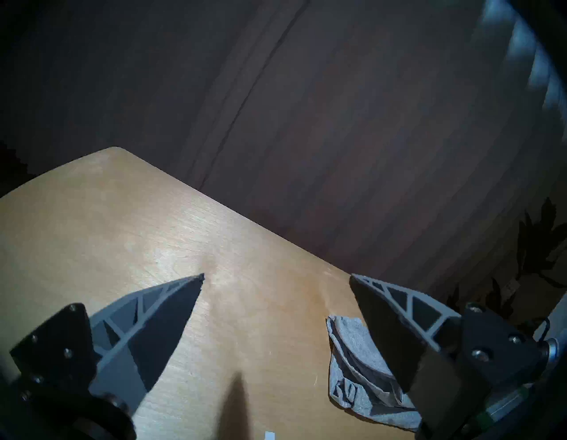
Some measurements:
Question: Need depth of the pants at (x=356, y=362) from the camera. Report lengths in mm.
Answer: 262 mm

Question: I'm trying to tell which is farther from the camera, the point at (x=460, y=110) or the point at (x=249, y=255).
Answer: the point at (x=460, y=110)

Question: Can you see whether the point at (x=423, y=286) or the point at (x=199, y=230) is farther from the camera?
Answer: the point at (x=423, y=286)

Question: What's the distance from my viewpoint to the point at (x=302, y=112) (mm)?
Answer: 833 mm

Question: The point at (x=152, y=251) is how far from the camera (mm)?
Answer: 247 mm

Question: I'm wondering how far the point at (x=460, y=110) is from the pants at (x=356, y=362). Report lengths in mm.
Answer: 1097 mm

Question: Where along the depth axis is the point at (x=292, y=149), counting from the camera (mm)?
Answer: 898 mm

